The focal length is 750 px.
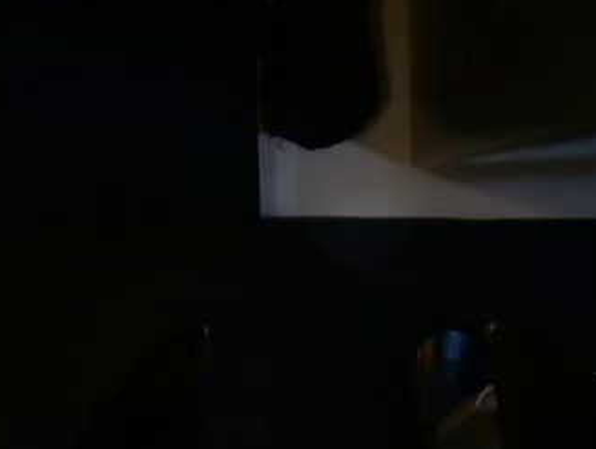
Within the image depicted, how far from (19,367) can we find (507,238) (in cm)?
44.2

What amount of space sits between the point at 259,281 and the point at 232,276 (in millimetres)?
24

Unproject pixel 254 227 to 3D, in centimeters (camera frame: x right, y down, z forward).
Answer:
(-3.7, 0.3, 63.8)

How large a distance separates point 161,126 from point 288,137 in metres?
0.11

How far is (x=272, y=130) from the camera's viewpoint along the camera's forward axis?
0.63 metres

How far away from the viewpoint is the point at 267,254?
0.64 metres

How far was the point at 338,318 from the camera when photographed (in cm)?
64.5

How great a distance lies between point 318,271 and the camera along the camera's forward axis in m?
0.64

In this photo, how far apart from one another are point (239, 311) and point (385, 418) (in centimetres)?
16.1

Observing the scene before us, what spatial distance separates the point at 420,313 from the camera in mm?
646

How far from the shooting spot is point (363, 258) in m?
0.64

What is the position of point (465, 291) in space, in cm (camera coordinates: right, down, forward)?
(14.6, 5.9, 64.5)

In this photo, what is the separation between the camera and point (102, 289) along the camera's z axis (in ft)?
2.11

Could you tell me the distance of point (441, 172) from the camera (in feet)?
2.09

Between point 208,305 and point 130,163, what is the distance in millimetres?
137

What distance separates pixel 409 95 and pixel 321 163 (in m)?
0.09

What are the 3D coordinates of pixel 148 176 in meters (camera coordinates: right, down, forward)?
(-0.125, -0.040, 0.630)

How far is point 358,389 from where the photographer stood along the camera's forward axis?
0.65 m
